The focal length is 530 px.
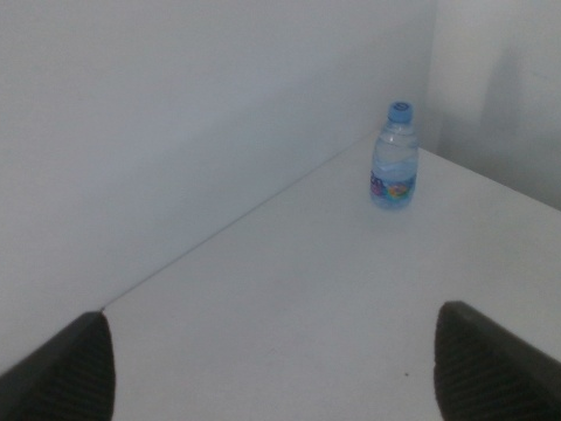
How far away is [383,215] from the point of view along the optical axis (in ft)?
2.641

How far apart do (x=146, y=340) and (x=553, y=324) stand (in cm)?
49.6

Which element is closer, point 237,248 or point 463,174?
point 237,248

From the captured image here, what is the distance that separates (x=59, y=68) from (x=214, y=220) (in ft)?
1.096

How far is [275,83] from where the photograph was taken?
0.733m

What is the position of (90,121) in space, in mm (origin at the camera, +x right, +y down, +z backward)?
(-205, -96, -565)

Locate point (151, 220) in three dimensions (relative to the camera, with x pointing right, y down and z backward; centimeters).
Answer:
(-17.2, 1.3, -69.9)

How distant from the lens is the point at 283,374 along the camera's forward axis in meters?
0.619

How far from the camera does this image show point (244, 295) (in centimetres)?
71.4

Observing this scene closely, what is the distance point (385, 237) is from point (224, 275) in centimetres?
23.7

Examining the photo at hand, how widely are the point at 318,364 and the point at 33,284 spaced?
1.149 feet

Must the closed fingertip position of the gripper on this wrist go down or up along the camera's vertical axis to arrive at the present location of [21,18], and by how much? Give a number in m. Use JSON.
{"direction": "up", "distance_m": 0.201}

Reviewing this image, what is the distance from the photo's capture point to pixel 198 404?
60.1 cm

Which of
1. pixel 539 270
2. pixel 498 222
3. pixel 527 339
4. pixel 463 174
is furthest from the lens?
pixel 463 174

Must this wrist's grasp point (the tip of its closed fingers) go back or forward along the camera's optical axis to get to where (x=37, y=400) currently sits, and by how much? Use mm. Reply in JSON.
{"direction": "back", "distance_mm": 38}

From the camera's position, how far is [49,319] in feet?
2.170

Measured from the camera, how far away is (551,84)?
2.810 feet

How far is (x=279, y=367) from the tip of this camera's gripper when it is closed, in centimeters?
53.1

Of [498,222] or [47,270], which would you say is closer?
[47,270]

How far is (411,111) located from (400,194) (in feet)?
0.415

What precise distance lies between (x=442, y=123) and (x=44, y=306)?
781 millimetres

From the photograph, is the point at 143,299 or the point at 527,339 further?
the point at 143,299

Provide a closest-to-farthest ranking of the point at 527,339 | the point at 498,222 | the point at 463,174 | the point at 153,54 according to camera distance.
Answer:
the point at 153,54 → the point at 527,339 → the point at 498,222 → the point at 463,174

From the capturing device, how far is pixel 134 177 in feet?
2.117

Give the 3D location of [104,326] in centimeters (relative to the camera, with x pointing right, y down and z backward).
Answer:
(-3.7, 2.5, -11.1)

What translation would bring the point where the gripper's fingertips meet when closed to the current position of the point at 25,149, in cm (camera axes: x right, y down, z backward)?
(-25.8, -9.1, -41.1)

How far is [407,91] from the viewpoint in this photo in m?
0.975
